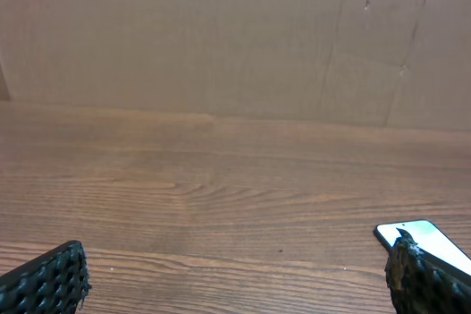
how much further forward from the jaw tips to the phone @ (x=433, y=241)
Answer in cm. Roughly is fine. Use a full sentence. The gripper's remaining advance to be level with the phone @ (x=433, y=241) is 18 centimeters.
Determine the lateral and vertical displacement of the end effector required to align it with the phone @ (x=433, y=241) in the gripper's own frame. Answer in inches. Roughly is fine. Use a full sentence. Aligning the claw with the phone @ (x=433, y=241) in the gripper's frame takes 9 inches right and 6 inches down.
